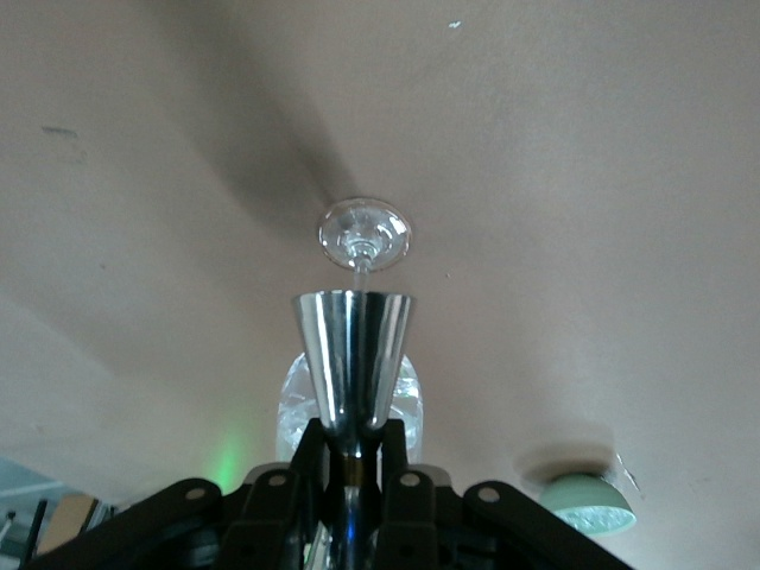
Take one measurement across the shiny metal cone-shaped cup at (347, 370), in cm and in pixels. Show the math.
Actual size ~ 4.9 cm
Edge pixels: (341, 453), (353, 291)
Size in pixels = sqrt((353 - 341)**2 + (453 - 291)**2) = 162 px
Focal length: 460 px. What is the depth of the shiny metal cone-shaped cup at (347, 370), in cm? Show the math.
Distance from the camera = focal length * actual size / size in pixels = 460 * 4.9 / 162 = 13.9 cm
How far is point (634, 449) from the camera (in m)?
0.605
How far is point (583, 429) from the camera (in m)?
0.565
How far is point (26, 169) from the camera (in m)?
0.305
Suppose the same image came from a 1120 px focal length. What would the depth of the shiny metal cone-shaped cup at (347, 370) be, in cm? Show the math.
Distance from the camera = focal length * actual size / size in pixels = 1120 * 4.9 / 162 = 33.9 cm
